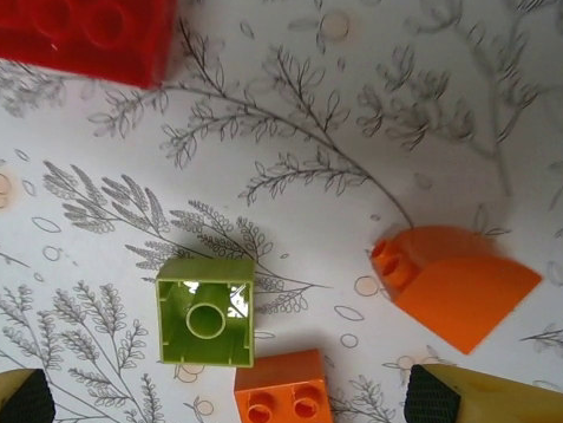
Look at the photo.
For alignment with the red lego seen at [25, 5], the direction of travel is left.
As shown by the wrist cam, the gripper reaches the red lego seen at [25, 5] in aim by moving up.
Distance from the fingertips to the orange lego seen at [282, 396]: 74 millimetres.
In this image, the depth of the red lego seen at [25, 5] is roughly 132 millimetres.
